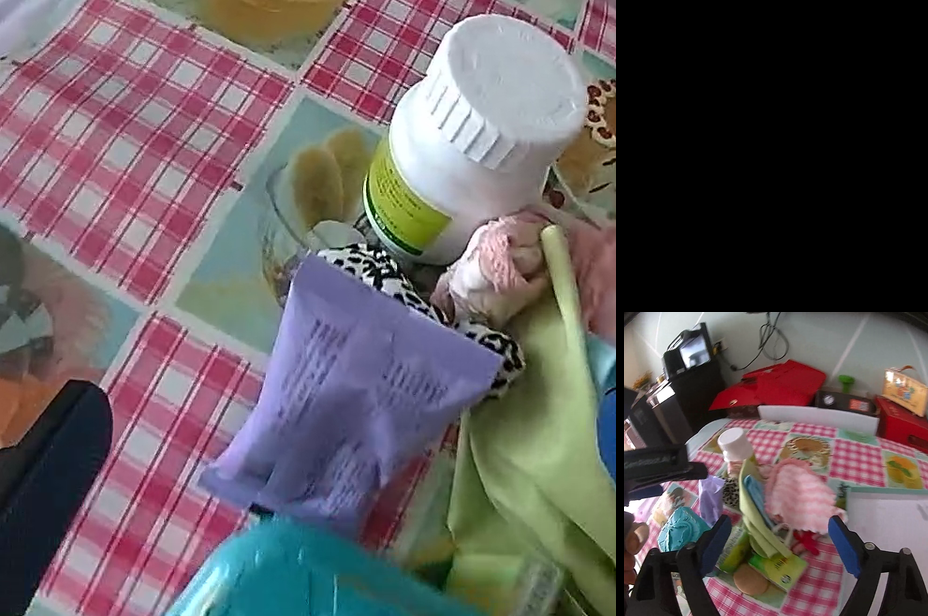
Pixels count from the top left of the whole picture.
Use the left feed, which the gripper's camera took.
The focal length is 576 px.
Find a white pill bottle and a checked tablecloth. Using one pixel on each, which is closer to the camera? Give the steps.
White pill bottle: at (477, 141), depth ≈ 16.4 cm
Checked tablecloth: at (130, 104), depth ≈ 24.6 cm
Depths: 16.4 < 24.6
Closer to the camera: white pill bottle
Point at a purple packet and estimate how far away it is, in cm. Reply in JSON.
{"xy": [355, 403], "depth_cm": 15.7}
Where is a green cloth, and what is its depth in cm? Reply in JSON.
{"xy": [533, 460], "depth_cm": 16.8}
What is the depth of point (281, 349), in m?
0.162
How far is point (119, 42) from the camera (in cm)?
25.9
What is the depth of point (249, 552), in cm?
11.5
